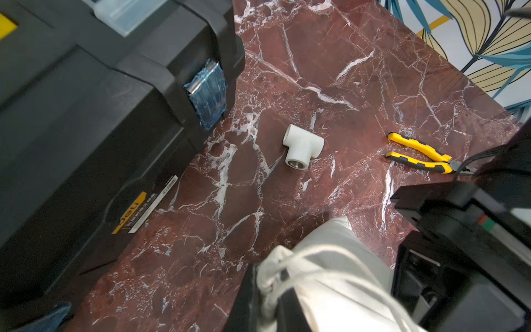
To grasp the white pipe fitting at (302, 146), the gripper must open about 2.4 in.
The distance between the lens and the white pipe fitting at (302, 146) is 11.6 in.
